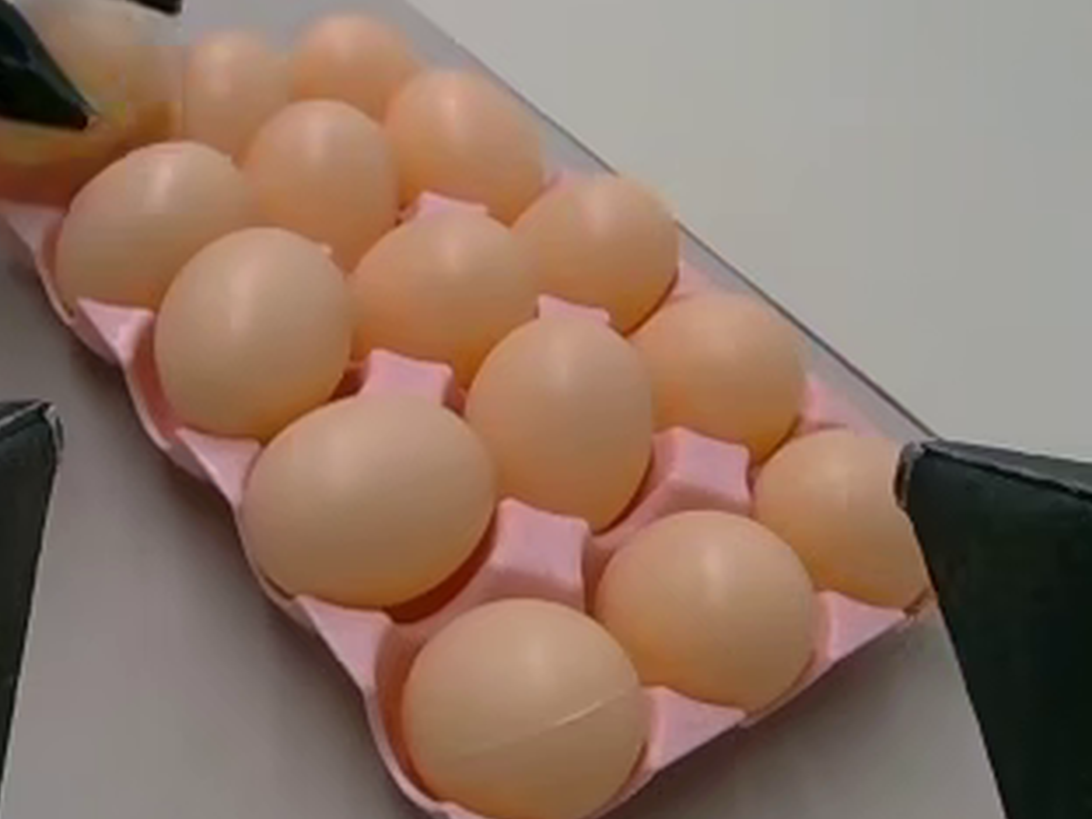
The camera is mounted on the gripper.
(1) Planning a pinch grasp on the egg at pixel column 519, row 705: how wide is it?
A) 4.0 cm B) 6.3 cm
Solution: A
